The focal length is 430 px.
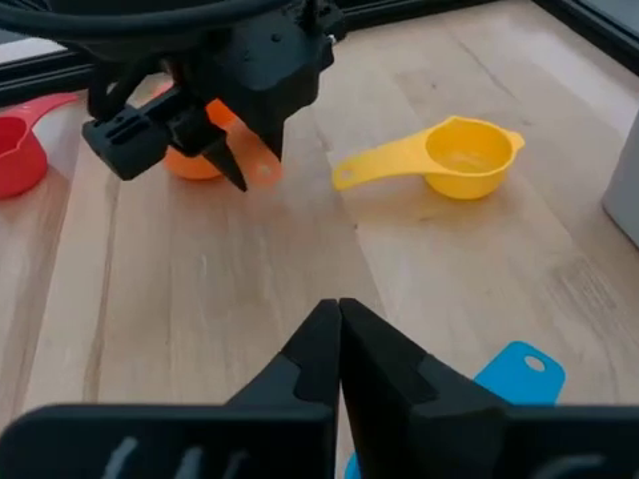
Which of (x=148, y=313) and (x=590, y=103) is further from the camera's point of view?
(x=590, y=103)

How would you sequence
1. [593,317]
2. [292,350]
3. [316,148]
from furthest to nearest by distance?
[316,148] → [593,317] → [292,350]

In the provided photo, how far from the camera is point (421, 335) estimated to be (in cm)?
26.3

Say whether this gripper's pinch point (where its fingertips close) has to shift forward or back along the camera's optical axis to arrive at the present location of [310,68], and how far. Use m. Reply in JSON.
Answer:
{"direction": "forward", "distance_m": 0.108}

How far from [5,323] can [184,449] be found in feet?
1.09

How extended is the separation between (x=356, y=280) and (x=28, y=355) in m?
0.23

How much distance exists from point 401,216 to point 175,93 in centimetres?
17.9

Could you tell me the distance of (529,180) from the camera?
1.111ft

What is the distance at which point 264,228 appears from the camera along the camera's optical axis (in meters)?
0.33

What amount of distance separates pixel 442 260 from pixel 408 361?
0.774ft

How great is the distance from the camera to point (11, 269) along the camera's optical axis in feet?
1.05

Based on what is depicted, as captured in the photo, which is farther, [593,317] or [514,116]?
[514,116]

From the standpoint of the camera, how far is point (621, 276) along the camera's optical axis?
0.28 metres

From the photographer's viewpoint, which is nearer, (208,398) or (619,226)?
(208,398)

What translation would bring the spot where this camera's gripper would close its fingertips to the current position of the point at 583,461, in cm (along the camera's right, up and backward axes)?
(1.8, 0.1, 7.2)

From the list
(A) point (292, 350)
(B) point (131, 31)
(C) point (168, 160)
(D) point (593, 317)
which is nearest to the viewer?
(A) point (292, 350)

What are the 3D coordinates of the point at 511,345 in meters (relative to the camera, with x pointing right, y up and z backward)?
(0.099, -0.055, -0.228)

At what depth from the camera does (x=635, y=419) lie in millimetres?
36

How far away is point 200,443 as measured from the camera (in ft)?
0.12

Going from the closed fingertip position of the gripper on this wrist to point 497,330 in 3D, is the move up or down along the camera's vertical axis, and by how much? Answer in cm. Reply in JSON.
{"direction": "down", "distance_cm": 3.5}

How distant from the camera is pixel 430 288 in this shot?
28.4 cm

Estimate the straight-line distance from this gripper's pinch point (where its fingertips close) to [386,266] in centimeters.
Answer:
19.3

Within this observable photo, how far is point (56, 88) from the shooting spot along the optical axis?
1.584 ft

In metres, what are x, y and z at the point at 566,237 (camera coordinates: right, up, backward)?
(0.168, 0.001, -0.302)

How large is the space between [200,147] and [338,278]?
0.12 m

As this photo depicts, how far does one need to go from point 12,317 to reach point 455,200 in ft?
1.10

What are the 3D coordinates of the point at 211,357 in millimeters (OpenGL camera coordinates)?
(-68, -73, -263)
